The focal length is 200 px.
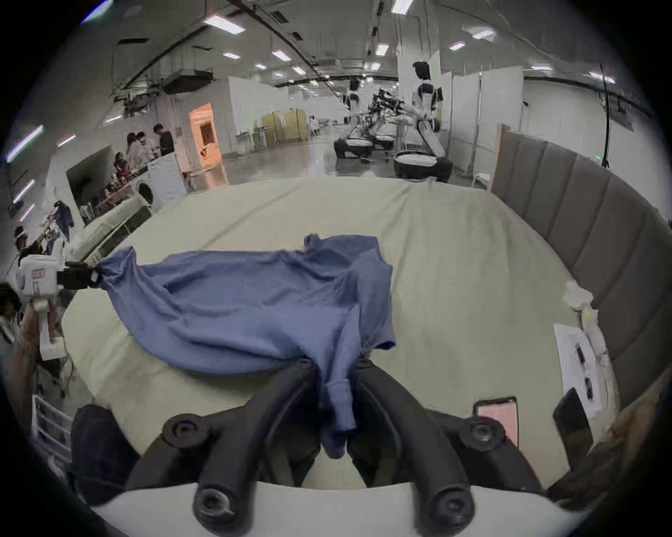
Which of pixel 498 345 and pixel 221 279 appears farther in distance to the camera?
pixel 221 279

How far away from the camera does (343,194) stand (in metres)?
0.718

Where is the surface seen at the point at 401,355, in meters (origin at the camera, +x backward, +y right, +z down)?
(-0.261, 0.096, 0.125)

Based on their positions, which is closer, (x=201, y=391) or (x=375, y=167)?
(x=201, y=391)

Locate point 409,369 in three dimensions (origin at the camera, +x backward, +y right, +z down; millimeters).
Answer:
(-244, 103, 140)

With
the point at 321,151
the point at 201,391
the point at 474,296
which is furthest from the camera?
the point at 321,151

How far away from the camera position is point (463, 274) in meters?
0.369

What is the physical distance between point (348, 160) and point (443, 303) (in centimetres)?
361.4

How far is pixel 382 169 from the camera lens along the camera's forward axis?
2691 millimetres

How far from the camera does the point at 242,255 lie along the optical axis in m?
0.421

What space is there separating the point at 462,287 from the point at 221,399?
18.20 inches

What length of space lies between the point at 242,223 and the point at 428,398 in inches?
25.87

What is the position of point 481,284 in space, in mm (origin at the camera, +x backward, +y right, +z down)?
(-343, 303, 33)

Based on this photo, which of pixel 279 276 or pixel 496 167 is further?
pixel 496 167

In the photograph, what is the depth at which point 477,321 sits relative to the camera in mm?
283

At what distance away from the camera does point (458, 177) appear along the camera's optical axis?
246.0 cm

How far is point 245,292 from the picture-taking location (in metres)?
0.341

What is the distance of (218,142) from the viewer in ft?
17.189

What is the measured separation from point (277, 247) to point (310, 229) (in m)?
0.109

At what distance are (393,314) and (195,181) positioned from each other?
554.4 cm

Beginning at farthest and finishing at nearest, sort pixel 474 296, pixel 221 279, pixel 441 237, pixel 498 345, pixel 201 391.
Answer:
pixel 441 237
pixel 221 279
pixel 474 296
pixel 498 345
pixel 201 391

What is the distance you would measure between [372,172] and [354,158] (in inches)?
38.51

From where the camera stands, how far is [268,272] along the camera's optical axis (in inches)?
14.95
